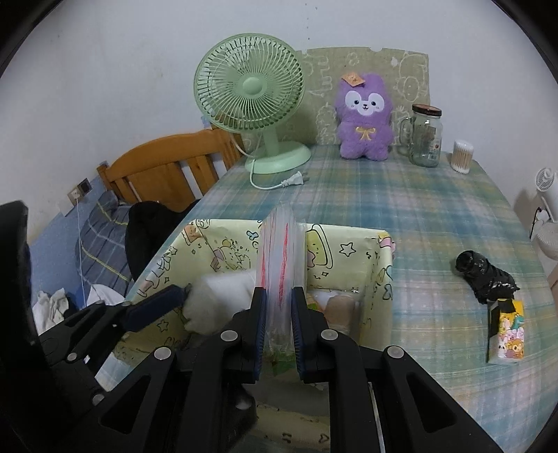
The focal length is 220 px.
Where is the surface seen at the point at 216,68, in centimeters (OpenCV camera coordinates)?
(-11.0, -31.4, 28.6)

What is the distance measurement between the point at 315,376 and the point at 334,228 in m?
0.122

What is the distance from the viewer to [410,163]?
0.412 metres

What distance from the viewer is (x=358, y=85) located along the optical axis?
1.233 feet

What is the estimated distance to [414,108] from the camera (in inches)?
12.92

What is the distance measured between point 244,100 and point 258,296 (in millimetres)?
365

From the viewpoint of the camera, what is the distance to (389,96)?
378mm

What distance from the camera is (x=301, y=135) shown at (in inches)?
22.11

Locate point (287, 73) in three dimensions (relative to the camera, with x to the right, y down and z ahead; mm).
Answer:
(18, -309, 309)

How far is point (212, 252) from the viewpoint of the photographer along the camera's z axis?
0.777 feet

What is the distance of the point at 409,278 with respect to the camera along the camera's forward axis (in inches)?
8.71

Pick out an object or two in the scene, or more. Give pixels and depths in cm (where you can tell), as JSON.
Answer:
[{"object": "small yellow carton", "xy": [507, 335]}, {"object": "rolled white towel", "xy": [216, 296]}, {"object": "purple plush toy", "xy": [364, 118], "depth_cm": 39.0}, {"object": "yellow cartoon-print box", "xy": [349, 244], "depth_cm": 16.7}, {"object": "glass jar", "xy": [424, 136]}, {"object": "cotton swab tub", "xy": [462, 157]}]

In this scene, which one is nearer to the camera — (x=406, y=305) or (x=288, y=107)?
(x=406, y=305)

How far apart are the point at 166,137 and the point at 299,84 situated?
1.813 feet

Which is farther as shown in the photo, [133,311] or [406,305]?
[406,305]

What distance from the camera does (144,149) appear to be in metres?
0.709

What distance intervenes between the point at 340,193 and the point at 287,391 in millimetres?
324
